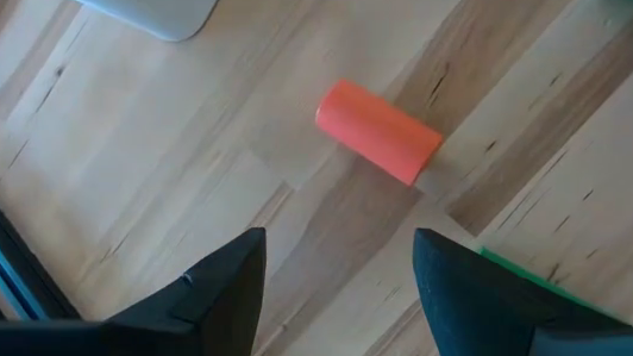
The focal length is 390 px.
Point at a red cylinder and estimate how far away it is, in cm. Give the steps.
Pixel: (377, 130)
Endpoints: (322, 98), (429, 162)
Size in pixels = sqrt((429 - 322)^2 + (162 - 98)^2) = 125 px
Real size ≈ 6.2 cm
Depth = focal length * real size / size in pixels = 390 * 6.2 / 125 = 19.3 cm
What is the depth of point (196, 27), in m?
0.252
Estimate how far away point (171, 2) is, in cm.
22.1
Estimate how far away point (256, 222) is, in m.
0.236
